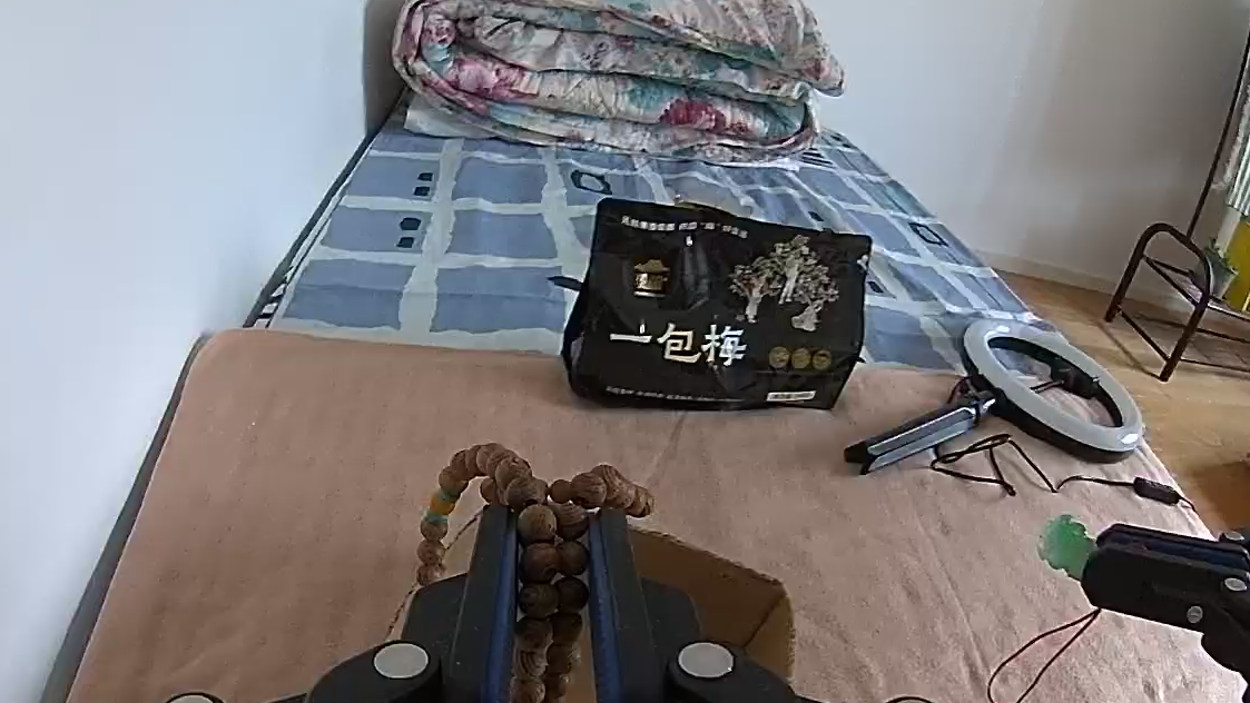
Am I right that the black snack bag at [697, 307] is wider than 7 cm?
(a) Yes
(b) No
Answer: a
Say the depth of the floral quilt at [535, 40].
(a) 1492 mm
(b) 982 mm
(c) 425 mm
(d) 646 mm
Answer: b
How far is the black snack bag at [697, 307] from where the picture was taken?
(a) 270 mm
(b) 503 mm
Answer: b
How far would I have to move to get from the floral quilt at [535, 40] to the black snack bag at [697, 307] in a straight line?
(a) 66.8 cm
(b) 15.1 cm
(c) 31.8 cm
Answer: a
